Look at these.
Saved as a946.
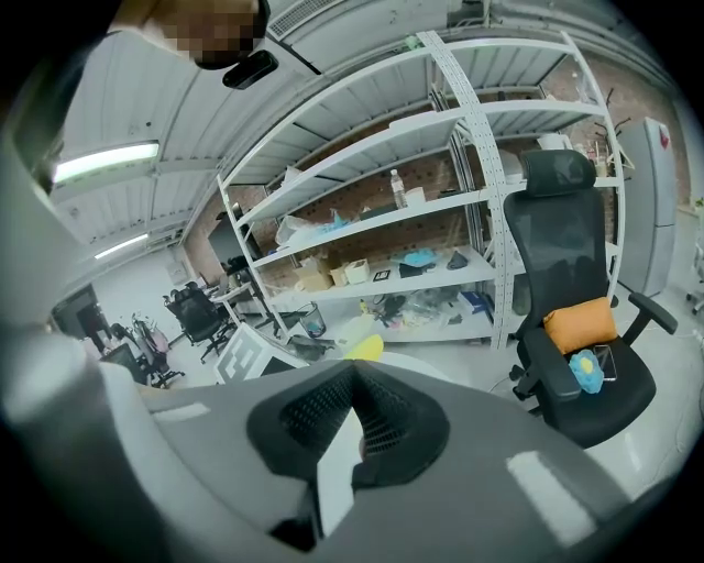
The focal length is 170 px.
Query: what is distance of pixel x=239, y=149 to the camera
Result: 5.1 ft
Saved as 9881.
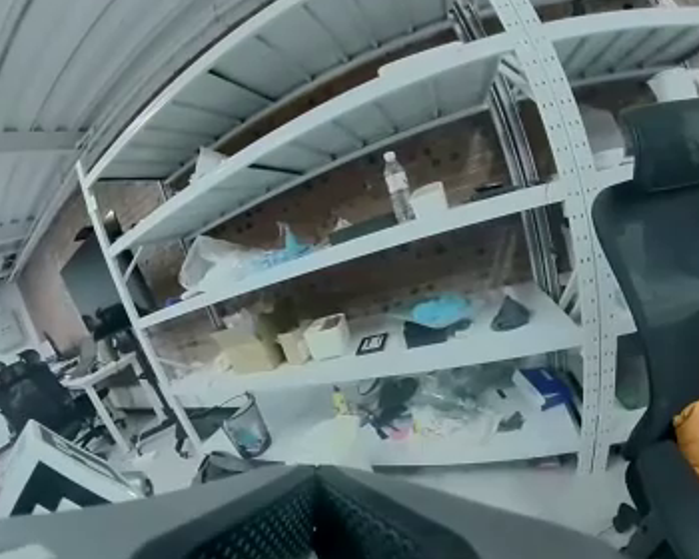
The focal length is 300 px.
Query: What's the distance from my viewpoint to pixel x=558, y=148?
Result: 2.3 ft
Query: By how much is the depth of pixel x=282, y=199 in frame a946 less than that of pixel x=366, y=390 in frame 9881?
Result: 1.1 ft
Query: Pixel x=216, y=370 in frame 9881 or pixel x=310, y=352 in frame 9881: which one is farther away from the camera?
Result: Pixel x=216, y=370 in frame 9881
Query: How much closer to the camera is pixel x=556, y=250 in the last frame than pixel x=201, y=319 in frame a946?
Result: 2.8 ft
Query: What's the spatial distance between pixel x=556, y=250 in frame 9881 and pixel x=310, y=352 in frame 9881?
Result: 3.9 ft
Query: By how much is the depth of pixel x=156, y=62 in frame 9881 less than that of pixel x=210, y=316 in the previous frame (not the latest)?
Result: 2.3 ft
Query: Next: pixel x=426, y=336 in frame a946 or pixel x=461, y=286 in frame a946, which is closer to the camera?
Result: Pixel x=426, y=336 in frame a946
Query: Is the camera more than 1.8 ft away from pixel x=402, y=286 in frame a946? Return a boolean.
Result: True
